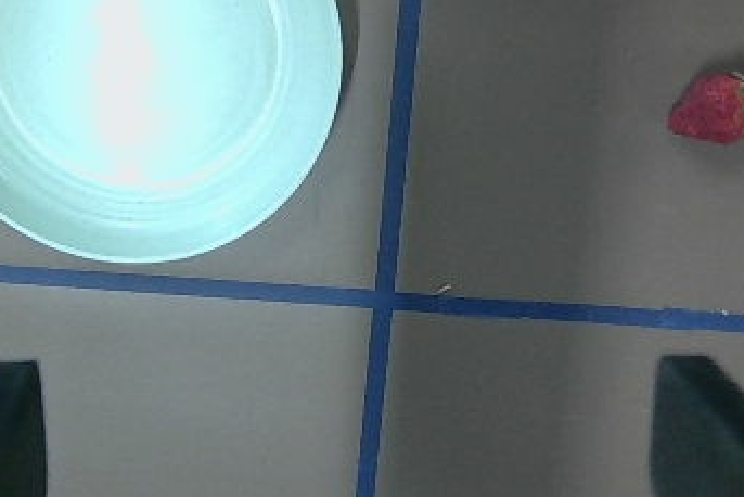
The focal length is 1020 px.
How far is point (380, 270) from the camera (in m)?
0.505
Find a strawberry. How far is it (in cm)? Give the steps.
Location: (716, 111)
Opposite edges: (714, 74), (714, 142)
Apparent size = 142 - 74 = 68 px
Physical size: about 3.0 cm
Depth = focal length * physical size / apparent size = 1020 * 3.0 / 68 = 45.0 cm
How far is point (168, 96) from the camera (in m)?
0.478
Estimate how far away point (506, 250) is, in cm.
49.8
